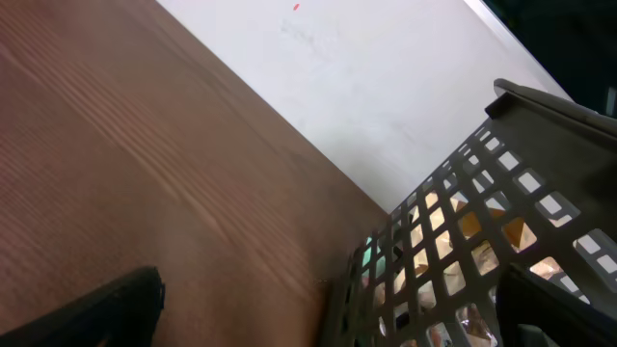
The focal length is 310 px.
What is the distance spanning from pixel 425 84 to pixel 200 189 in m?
0.425

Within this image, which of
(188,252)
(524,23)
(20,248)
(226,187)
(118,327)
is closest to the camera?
(118,327)

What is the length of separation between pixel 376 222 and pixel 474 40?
1.158ft

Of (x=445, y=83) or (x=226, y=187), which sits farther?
(x=445, y=83)

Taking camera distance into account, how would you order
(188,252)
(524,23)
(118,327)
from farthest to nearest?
(524,23) > (188,252) > (118,327)

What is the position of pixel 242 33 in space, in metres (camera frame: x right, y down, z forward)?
(-0.126, -0.261, 0.578)

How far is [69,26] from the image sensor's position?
1.208 feet

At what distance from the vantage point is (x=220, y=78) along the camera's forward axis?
550mm

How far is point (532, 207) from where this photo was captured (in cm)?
17.3

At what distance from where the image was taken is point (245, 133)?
48.3 cm

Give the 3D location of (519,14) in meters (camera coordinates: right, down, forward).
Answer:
(0.346, -0.264, 0.513)

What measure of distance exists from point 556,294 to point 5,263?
266 mm

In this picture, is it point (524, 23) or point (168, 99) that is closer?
point (168, 99)

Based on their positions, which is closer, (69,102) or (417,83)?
(69,102)

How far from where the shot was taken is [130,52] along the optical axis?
16.40 inches

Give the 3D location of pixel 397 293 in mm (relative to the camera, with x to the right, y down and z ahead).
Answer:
(64, 88, 229)

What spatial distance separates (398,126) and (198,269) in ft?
1.470

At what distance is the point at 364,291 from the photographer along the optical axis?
0.938ft

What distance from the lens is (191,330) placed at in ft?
0.768

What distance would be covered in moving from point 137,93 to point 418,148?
0.476 meters

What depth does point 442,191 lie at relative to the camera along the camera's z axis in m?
0.275

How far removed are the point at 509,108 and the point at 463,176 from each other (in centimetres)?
7.4

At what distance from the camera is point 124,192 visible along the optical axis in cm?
27.2
